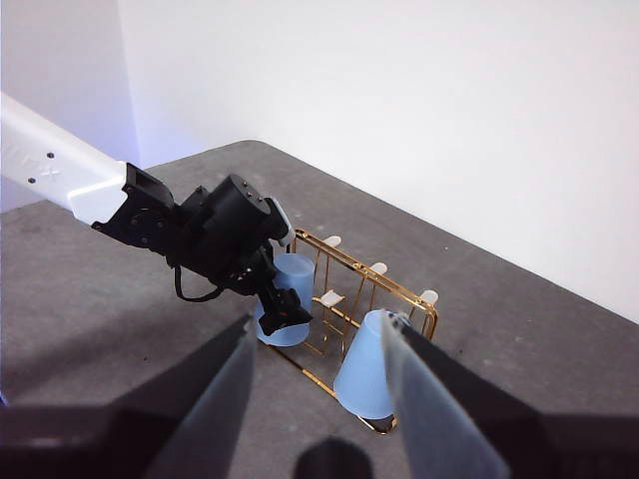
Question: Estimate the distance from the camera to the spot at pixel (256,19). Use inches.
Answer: around 40.1 in

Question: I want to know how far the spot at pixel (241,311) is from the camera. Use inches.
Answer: around 27.6 in

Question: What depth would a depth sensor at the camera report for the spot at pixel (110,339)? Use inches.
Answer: around 24.8 in

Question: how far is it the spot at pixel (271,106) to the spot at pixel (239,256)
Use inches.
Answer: around 29.5 in

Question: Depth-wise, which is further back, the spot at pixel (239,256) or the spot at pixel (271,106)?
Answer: the spot at pixel (271,106)

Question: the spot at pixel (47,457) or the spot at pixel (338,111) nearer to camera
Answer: the spot at pixel (47,457)

